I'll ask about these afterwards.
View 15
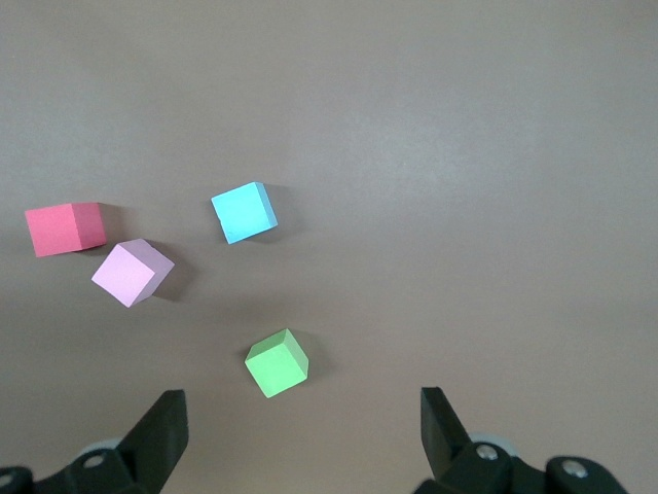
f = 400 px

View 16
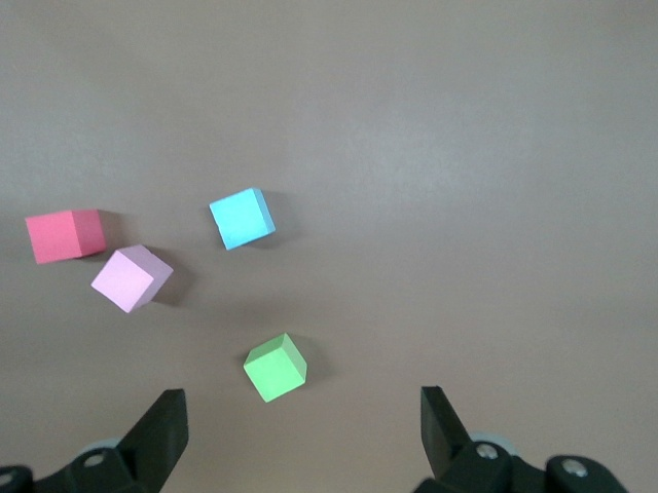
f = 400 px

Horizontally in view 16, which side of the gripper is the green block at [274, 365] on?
left

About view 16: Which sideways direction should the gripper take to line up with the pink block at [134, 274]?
left

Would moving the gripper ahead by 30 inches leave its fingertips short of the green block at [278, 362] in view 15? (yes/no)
no

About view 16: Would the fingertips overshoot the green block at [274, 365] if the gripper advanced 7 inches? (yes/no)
no

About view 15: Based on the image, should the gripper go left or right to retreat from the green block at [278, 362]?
right

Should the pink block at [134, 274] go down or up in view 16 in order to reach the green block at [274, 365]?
down

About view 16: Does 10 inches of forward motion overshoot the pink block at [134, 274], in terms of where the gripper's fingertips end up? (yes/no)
no

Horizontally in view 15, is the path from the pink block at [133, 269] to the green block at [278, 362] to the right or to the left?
right

